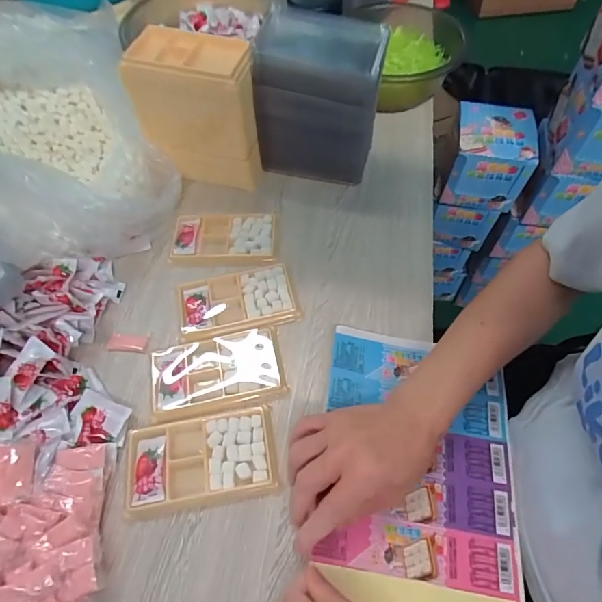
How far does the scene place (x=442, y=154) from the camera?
100.3cm

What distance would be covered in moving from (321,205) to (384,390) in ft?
0.88

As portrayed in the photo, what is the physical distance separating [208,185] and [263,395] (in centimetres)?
32.0

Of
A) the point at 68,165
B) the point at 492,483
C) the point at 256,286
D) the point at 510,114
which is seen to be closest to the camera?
the point at 492,483

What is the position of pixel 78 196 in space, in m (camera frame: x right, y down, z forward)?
(-0.238, -0.112, 0.434)

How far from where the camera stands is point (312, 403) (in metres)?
0.41

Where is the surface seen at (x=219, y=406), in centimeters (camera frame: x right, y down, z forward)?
(-8.0, 10.5, 40.2)

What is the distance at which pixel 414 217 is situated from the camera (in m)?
0.53

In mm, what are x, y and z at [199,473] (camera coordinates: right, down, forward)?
(-93, 158, 372)

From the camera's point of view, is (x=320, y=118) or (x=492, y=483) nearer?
(x=492, y=483)

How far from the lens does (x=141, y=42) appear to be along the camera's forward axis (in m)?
0.51

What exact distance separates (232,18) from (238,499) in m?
0.78

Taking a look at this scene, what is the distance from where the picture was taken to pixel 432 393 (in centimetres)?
35.9

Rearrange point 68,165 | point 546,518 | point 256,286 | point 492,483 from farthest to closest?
point 68,165 > point 256,286 > point 492,483 > point 546,518

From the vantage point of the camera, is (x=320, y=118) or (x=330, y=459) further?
(x=320, y=118)

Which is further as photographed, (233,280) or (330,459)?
(233,280)

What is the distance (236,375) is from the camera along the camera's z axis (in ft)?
1.36

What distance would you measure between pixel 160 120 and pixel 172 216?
0.380ft

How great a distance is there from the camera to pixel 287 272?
0.48 metres

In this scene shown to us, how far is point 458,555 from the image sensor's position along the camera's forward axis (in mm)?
331

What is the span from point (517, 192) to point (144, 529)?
0.86 m

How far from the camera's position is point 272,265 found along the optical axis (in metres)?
0.48

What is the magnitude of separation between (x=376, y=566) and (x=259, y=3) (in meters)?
0.98
